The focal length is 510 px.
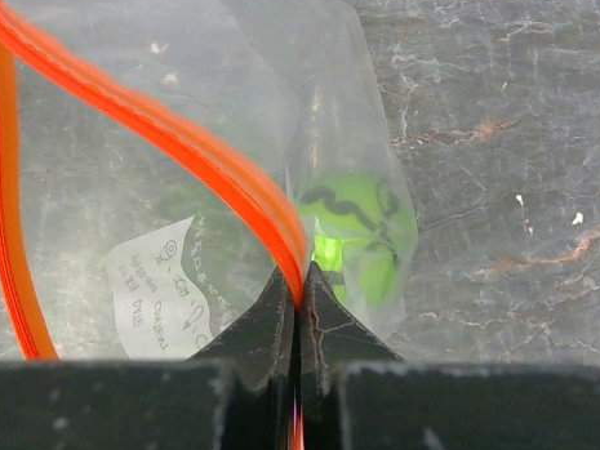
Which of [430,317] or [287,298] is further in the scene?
[430,317]

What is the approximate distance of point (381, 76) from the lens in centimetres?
36.3

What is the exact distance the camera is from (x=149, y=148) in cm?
35.0

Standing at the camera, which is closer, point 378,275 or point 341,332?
point 341,332

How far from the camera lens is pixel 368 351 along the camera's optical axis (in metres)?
0.084

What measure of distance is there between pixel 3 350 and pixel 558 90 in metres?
0.435

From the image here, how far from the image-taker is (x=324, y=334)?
0.092m

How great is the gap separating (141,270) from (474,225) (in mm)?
237

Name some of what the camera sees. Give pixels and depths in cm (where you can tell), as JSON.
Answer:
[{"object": "bag", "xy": [189, 67], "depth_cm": 35.4}, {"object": "red-orange zipper", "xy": [150, 119]}, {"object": "green round fruit", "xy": [356, 235], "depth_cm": 35.0}]

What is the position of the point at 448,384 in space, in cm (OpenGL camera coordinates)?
(1.0, -1.1, -3.4)

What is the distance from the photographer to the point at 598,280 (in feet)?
1.212

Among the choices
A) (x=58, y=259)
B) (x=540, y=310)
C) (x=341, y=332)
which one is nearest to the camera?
(x=341, y=332)

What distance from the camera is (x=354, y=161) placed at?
1.168 feet

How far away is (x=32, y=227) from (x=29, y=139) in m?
0.060

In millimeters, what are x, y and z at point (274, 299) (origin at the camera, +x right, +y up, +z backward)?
(-6, -17, -113)

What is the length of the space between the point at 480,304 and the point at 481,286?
1.3cm

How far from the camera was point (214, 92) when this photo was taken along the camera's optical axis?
356mm

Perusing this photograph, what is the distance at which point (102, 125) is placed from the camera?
0.347m
